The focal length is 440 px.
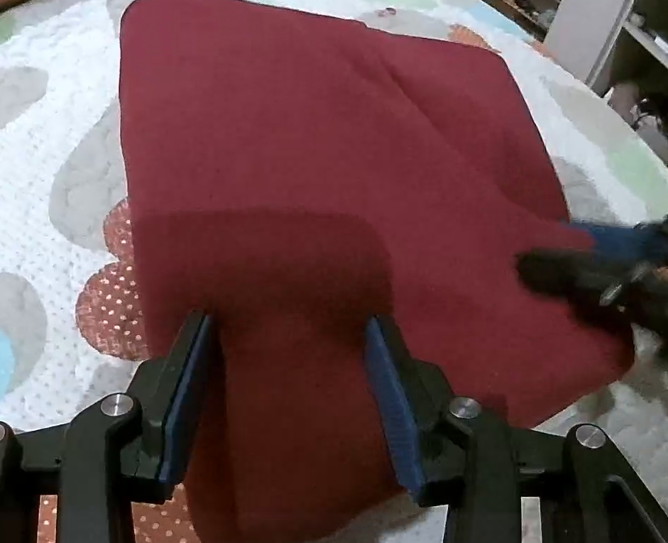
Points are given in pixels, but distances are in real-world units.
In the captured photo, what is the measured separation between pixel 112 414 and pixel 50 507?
0.08m

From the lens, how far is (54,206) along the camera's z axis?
183mm

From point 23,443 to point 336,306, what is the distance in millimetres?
93

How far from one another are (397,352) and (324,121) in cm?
9.6

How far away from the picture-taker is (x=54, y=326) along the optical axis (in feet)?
0.49

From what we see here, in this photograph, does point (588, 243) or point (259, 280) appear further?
point (588, 243)

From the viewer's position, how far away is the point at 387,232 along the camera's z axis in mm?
146

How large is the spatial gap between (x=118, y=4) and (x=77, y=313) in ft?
0.98

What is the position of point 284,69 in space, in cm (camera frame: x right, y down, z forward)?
(-1.9, -8.2, 16.6)

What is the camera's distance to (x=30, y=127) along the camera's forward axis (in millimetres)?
210

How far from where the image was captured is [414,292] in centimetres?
14.2

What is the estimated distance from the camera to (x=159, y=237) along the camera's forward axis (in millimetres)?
132

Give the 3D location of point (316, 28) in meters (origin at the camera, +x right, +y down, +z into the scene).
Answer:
(-0.006, -0.115, 0.186)

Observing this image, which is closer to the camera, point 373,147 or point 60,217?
point 373,147

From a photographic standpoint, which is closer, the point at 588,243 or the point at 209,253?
the point at 209,253

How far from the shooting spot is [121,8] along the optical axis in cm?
29.6

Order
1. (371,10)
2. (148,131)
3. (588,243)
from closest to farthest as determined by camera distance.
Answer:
1. (148,131)
2. (588,243)
3. (371,10)

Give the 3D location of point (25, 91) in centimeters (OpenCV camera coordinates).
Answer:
(-21.1, -12.0, 22.7)

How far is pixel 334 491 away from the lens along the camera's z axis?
111 millimetres

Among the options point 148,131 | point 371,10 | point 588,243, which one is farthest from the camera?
point 371,10

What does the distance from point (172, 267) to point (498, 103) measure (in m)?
0.17

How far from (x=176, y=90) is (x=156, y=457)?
139 mm

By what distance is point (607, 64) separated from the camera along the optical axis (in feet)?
4.18
